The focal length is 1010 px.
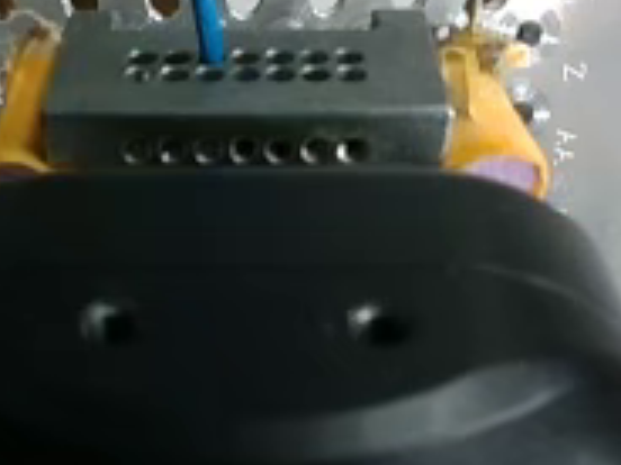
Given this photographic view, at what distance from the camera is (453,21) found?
0.851 feet

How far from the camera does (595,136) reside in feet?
0.90

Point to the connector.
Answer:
(248, 92)

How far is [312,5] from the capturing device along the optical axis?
25.3 centimetres

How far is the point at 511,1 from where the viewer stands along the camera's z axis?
259 millimetres

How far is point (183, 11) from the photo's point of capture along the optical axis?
0.25 meters
